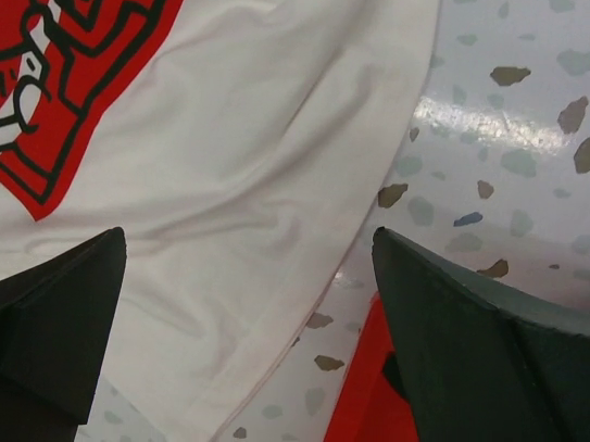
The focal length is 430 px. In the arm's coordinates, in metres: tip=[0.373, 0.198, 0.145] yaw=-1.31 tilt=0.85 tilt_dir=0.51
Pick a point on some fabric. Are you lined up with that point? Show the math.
Fabric: at (158, 80)
Spot straight below the gripper: (306, 204)
Offset right in the image ≈ -0.101 m
Offset up in the image ≈ 0.083 m
Image right, in the arm's axes = (cos(yaw), sin(yaw)) = (cos(-1.31), sin(-1.31)) = (0.258, -0.966)
Image up, in the arm's axes = (-sin(yaw), cos(yaw)) = (0.966, 0.258)
Move = offset right × image right + offset up × image up = -0.101 × (0.258, -0.966) + 0.083 × (0.966, 0.258) = (0.054, 0.119) m
Target = tip + move = (0.373, 0.198) + (0.054, 0.119) = (0.427, 0.317) m
Length of the move = √(0.054² + 0.119²) = 0.131 m
Lined up (within 0.02 m)? 0.131 ≥ 0.02, so no
